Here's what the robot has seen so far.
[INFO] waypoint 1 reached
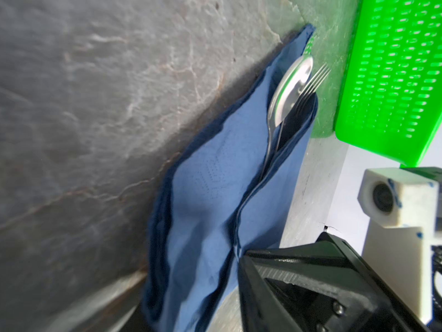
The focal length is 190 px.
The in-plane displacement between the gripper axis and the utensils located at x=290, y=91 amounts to 58mm to the right and 72mm up.
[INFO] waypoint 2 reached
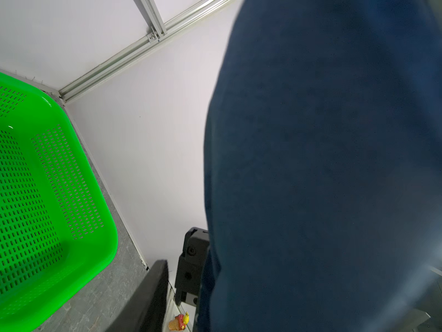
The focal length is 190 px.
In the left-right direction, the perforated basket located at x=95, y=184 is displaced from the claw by 239mm to the left.
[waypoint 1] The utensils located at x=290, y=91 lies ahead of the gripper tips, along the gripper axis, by 65mm.
